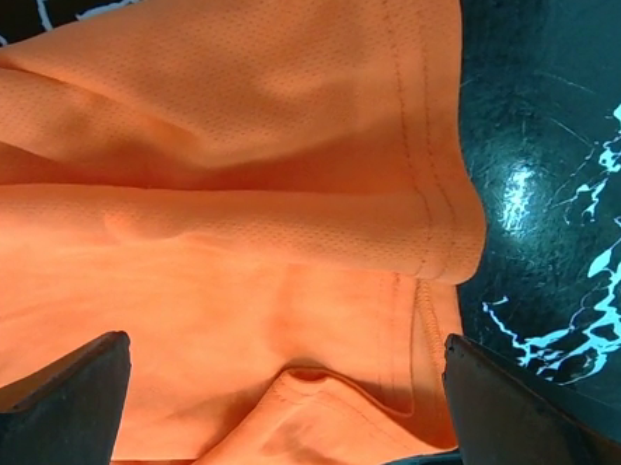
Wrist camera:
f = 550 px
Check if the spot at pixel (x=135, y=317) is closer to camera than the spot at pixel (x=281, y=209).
no
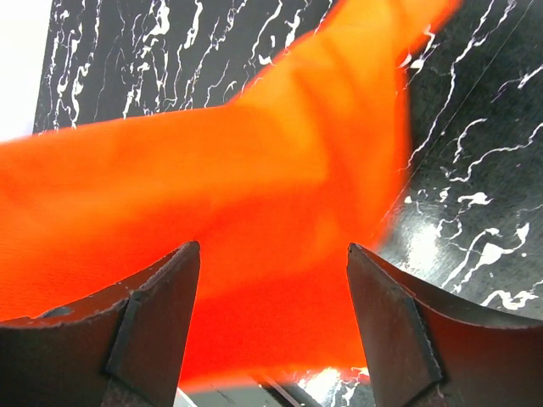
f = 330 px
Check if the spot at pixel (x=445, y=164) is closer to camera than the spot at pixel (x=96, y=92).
yes
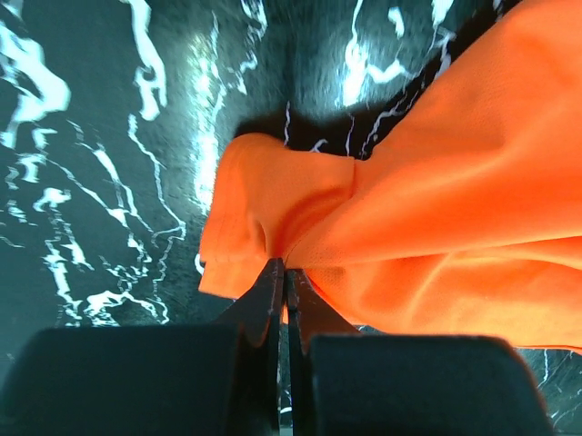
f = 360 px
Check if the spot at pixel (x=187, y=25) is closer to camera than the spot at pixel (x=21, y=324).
yes
